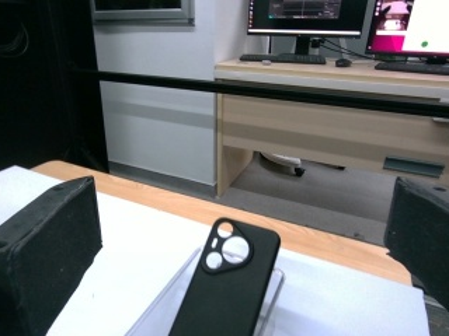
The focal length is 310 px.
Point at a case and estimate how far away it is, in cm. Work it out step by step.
Location: (230, 287)
Opposite edges: (194, 272), (264, 300)
Span in the image = √((264 − 194)² + (300 − 272)²) = 75 px
True span ≈ 7.6 cm
Depth = focal length × true span ÷ span in the image = 310 × 7.6 ÷ 75 = 31.4 cm
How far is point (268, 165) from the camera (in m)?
2.169
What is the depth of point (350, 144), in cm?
136.8
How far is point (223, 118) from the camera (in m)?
1.602
